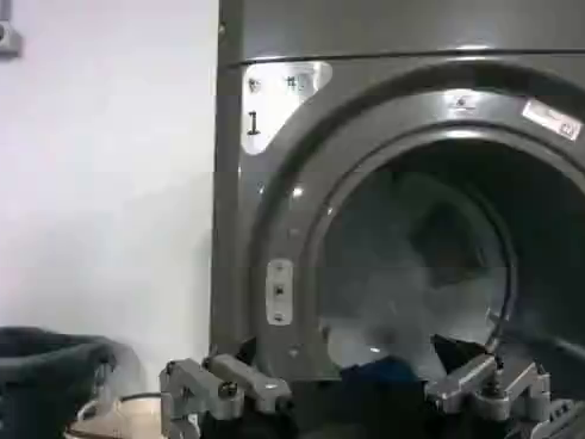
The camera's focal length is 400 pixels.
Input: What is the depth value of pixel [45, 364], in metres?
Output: Around 0.082 metres.
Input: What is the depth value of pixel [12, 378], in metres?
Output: Around 0.079 metres.
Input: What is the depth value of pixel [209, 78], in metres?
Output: Around 0.109 metres.
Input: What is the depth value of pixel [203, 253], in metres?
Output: Around 0.101 metres.
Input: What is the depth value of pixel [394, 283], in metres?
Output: Around 0.088 metres.
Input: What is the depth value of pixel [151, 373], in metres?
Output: Around 0.098 metres.
